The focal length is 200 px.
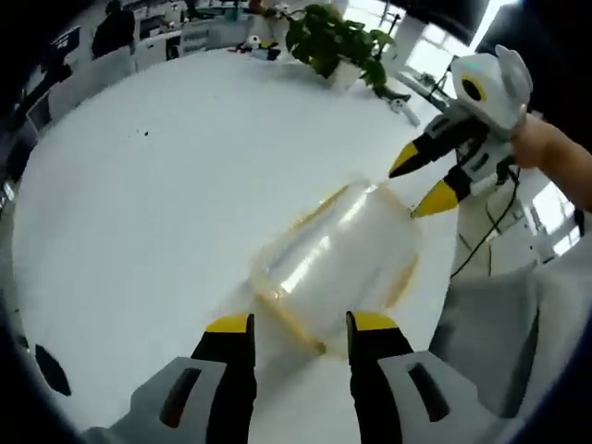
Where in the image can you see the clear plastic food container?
(333, 264)

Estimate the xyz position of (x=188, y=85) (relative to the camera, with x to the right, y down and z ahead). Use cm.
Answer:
(-30.6, -37.2, 36.9)

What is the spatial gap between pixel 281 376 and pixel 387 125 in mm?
630

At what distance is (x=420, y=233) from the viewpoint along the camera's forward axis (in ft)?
0.999

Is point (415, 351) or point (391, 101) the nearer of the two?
point (415, 351)

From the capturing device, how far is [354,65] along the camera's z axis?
439 mm

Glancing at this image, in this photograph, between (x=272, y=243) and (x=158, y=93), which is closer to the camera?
(x=272, y=243)

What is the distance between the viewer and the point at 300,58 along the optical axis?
0.501m

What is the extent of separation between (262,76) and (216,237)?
0.530 meters

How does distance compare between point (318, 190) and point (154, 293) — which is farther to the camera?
point (318, 190)

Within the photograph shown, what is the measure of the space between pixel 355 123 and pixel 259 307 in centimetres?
45.5

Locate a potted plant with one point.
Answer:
[337,42]

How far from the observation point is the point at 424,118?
73.1 centimetres

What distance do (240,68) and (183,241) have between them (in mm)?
607

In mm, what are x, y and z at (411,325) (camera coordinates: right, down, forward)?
(154, 143, 215)

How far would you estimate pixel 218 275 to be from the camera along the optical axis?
191 mm

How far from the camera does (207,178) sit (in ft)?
0.804

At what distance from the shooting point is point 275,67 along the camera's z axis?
54.6 centimetres

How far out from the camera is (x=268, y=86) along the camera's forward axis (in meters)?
0.433
